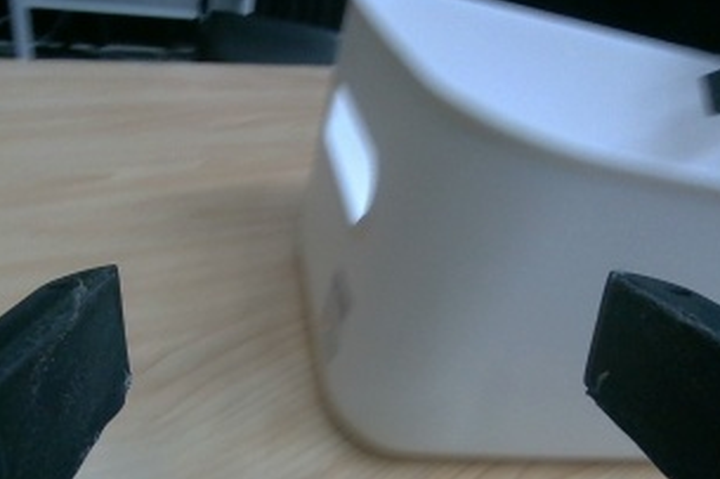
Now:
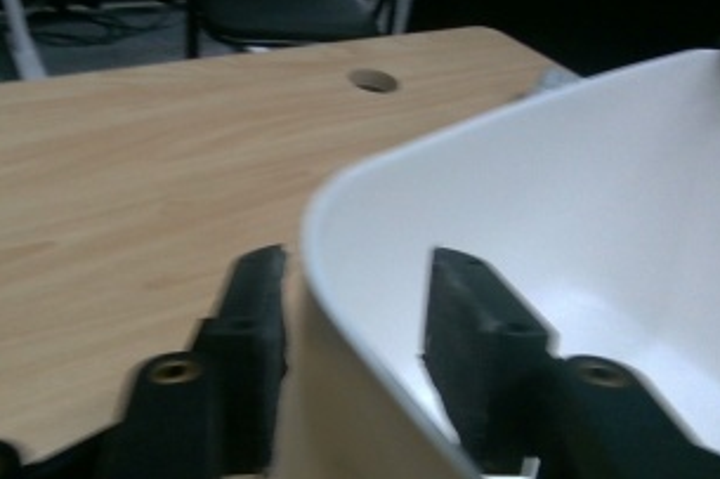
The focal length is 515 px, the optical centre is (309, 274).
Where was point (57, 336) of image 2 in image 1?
[122, 238]
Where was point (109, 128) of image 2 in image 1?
[153, 102]
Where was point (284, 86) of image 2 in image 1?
[301, 91]
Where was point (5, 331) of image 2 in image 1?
[77, 230]
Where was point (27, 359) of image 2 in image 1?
[97, 251]
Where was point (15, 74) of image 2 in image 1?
hidden
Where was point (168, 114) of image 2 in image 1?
[203, 98]
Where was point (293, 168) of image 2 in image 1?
[313, 147]
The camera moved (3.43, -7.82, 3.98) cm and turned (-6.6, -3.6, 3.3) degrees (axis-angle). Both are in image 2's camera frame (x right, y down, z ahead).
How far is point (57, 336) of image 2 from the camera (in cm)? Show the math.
Same point in image 1: (122, 238)
Lens distortion: small
With the camera's turn undone = (122, 238) rotated by (6.6, 3.6, -3.3) degrees = (152, 189)
Shift in y = 189 − 336 = -147 px
Pixels from centre = 189 − 274 = -85 px
Depth = (focal length × move down − pixels from centre × move ahead) / shift = (515 × (-7.82) − (-85) × 3.98) / (-147) = (-4027.3 − (-338.3)) / (-147) = -3689 / (-147) = 25.1 cm
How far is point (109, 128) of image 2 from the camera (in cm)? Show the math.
Same point in image 1: (153, 102)
Lens distortion: small
With the camera's turn undone = (153, 102) rotated by (6.6, 3.6, -3.3) degrees = (170, 46)
Shift in y = 46 − 128 = -82 px
Pixels from centre = 46 − 274 = -228 px
Depth = (focal length × move down − pixels from centre × move ahead) / shift = (515 × (-7.82) − (-228) × 3.98) / (-82) = (-4027.3 − (-907.44)) / (-82) = -3119.86 / (-82) = 38.0 cm
